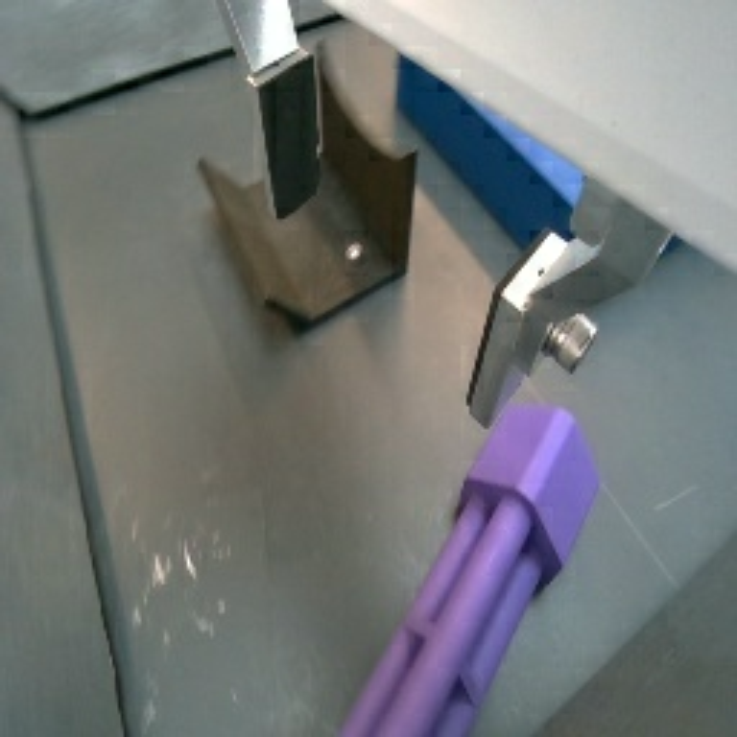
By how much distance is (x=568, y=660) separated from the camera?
0.21 m

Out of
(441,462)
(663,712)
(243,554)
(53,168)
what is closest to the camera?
(663,712)

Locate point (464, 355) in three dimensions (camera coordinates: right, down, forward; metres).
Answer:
(0.067, -0.006, 0.288)

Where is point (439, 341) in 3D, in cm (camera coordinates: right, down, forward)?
(5.2, -1.3, 29.4)

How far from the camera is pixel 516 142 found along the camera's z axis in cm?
30.8

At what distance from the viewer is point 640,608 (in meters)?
0.22

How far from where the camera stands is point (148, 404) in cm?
27.2

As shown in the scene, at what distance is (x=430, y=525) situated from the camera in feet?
0.78

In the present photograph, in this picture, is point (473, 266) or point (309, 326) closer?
point (309, 326)

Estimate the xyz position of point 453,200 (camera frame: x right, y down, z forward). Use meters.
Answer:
(0.074, -0.101, 0.357)

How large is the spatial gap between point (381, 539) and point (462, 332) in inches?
4.69

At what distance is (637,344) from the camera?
292mm

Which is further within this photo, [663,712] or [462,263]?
[462,263]

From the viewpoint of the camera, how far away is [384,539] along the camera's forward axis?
23.4 centimetres

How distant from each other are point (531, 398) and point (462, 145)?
16.8 centimetres

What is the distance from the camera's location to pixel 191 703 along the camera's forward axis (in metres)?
0.20

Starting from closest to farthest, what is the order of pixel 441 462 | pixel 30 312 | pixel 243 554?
pixel 243 554
pixel 441 462
pixel 30 312

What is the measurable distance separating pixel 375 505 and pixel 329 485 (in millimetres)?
27

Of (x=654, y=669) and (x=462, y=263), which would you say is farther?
(x=462, y=263)

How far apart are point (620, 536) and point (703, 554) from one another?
0.04m

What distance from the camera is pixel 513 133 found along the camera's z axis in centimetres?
31.2

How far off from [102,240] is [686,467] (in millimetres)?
406

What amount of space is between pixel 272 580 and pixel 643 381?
0.786ft
